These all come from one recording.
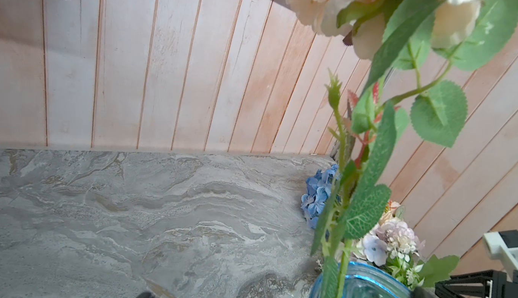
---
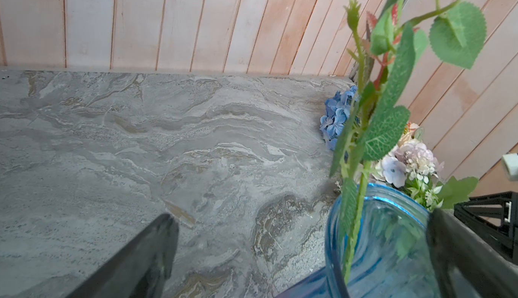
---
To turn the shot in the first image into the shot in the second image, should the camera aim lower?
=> yes
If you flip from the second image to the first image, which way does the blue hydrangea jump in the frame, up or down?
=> down
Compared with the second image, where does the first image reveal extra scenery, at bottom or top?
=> top
